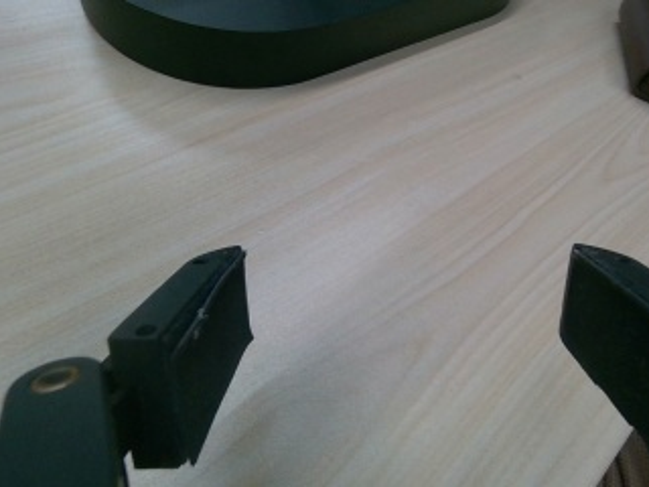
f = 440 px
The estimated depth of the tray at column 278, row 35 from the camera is 7.6 in.
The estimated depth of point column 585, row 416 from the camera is 5.7 in.
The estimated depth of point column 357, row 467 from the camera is 5.1 in.
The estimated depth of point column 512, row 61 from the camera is 10.1 in.
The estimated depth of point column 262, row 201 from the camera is 7.0 in.
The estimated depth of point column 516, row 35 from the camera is 10.8 in.
